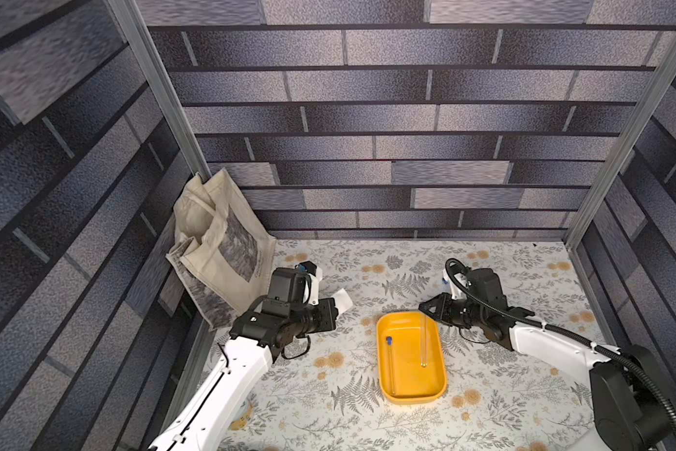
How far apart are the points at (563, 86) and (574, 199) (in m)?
0.384
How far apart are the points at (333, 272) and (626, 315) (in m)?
0.867
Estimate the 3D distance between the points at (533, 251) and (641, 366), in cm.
78.1
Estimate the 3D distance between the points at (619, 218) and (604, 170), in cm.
14.8
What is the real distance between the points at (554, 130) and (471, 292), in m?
0.575
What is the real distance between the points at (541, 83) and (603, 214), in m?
0.466
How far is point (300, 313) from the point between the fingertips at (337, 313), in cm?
16.3
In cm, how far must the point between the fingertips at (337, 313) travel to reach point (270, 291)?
23.2
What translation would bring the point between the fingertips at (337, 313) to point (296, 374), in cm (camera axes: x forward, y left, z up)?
12.0, 12.4, -17.4
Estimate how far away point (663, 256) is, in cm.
85.9
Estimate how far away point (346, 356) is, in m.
0.962
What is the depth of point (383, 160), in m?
1.043
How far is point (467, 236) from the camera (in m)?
1.273
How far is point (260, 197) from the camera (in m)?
1.138
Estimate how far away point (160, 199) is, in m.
0.877
